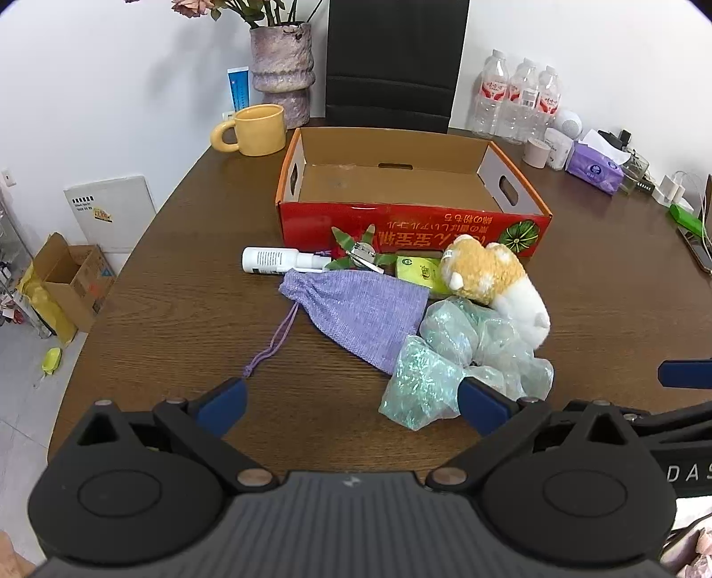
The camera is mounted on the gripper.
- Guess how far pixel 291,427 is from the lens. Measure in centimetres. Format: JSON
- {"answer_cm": 26.0}
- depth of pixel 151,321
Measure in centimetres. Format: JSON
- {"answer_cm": 31.9}
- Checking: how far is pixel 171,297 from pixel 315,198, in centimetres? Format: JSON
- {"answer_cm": 24.2}
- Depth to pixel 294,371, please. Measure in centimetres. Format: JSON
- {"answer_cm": 29.3}
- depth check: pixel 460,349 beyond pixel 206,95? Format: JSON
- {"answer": false}
